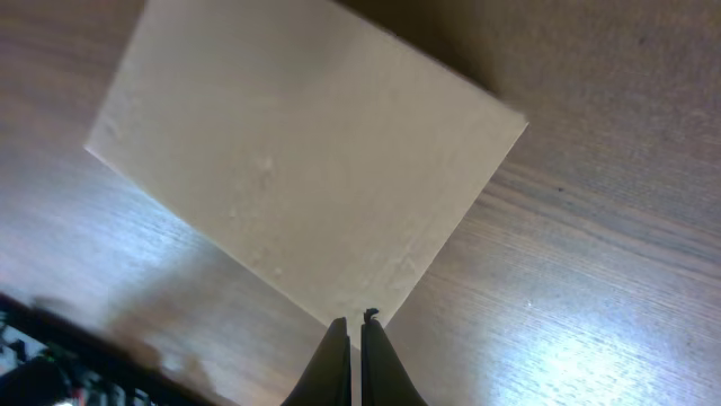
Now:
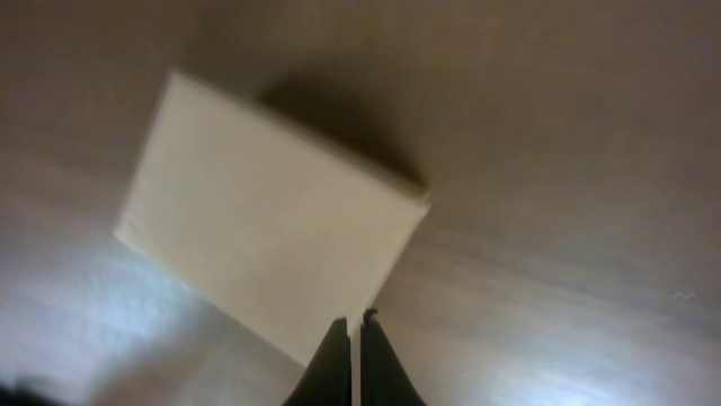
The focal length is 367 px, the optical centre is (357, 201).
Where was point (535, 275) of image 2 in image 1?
[636, 228]
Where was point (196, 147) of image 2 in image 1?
[216, 27]
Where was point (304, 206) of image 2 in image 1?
[367, 119]
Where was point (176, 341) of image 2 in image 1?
[193, 272]
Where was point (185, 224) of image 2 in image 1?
[203, 137]
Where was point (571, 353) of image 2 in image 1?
[664, 321]
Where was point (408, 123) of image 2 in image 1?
[495, 18]
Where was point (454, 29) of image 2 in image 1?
out of view
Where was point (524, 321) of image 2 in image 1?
[610, 281]
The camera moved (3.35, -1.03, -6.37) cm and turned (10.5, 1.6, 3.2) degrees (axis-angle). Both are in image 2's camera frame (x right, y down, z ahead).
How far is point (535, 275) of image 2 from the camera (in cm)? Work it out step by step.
Match in image 1: (636, 228)
Lens distortion: small
With the camera's turn undone = (636, 228) rotated by (-10.5, -1.6, -3.2) degrees = (630, 280)
Parallax in x = 630 - 535 = 95 px
Pixels from centre = 630 - 357 = 273 px
Depth = (focal length * move right - pixels from centre * move ahead) / parallax = (367 * 3.35 - 273 * (-6.37)) / 95 = (1229.45 - (-1739.01)) / 95 = 2968.46 / 95 = 31.2 cm
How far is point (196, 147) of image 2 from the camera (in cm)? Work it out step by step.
Match in image 1: (216, 27)
Lens distortion: small
With the camera's turn undone = (216, 27) rotated by (-10.5, -1.6, -3.2) degrees = (206, 110)
Parallax in y = 110 - 147 = -37 px
Pixels from centre = 110 - 201 = -91 px
Depth = (focal length * move down - pixels from centre * move ahead) / parallax = (367 * (-1.03) - (-91) * (-6.37)) / (-37) = (-378.01 - 579.67) / (-37) = -957.68 / (-37) = 25.9 cm
